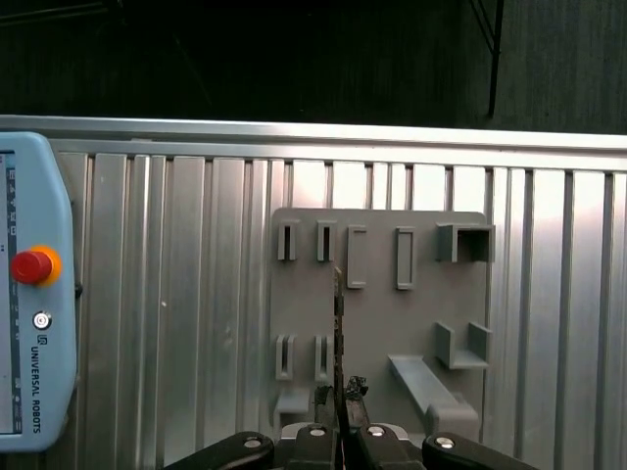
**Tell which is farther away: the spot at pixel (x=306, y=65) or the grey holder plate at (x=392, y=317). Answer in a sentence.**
Of the spot at pixel (x=306, y=65) and the grey holder plate at (x=392, y=317), the one farther from the camera is the spot at pixel (x=306, y=65).

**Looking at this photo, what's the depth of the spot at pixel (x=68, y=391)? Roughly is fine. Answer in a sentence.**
Along the camera's viewing axis, the spot at pixel (x=68, y=391) is 35cm out.

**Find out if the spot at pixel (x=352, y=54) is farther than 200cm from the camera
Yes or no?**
No.

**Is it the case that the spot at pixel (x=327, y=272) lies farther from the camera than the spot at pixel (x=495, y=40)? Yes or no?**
No.

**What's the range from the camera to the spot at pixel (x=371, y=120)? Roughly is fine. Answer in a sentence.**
The distance between the camera and the spot at pixel (x=371, y=120) comes out to 116cm.

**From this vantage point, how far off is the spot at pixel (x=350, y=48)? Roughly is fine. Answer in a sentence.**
The camera is separated from the spot at pixel (x=350, y=48) by 117cm.

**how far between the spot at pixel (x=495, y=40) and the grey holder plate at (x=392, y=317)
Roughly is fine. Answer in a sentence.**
The real-world distance between the spot at pixel (x=495, y=40) and the grey holder plate at (x=392, y=317) is approximately 100cm.

